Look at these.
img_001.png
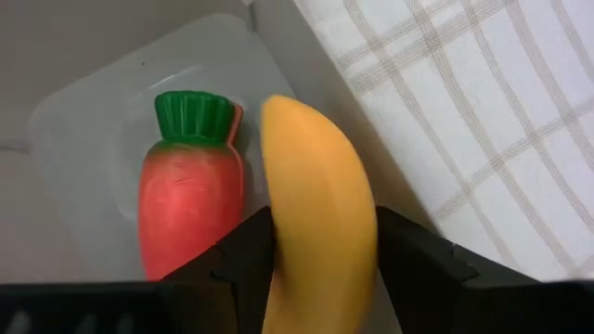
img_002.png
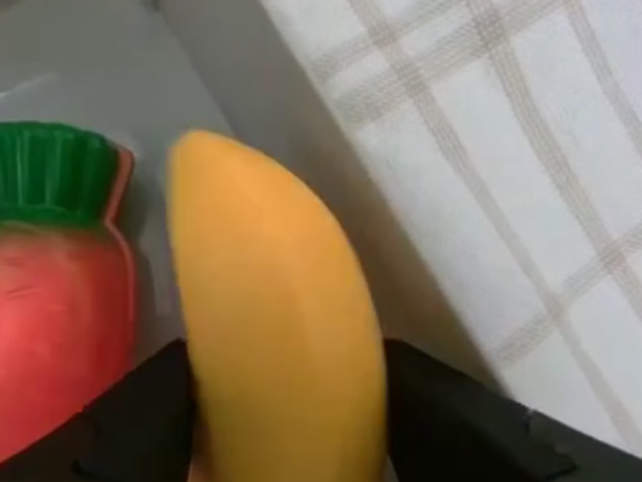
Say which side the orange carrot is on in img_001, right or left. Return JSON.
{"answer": "left"}
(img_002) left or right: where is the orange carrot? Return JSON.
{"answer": "left"}
